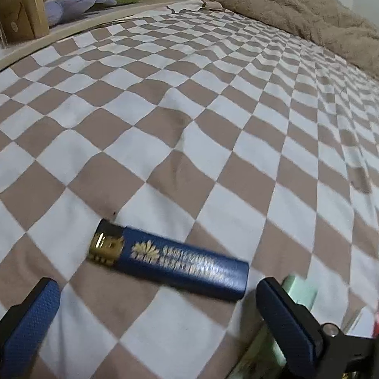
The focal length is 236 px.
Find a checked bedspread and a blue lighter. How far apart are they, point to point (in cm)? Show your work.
Checked bedspread: pixel (158, 122), depth ≈ 17.9 cm
Blue lighter: pixel (171, 259), depth ≈ 11.0 cm
Gap in the image plane ≈ 9.5 cm
Depth gap = 17.9 − 11.0 = 6.9 cm
Distance = √(gap in the image plane² + depth gap²) = √(9.5² + 6.9²) = 11.7 cm
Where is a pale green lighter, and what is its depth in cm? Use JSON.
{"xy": [302, 291], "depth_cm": 10.5}
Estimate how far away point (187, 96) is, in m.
0.208
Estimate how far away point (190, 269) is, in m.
0.108
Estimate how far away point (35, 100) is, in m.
0.196
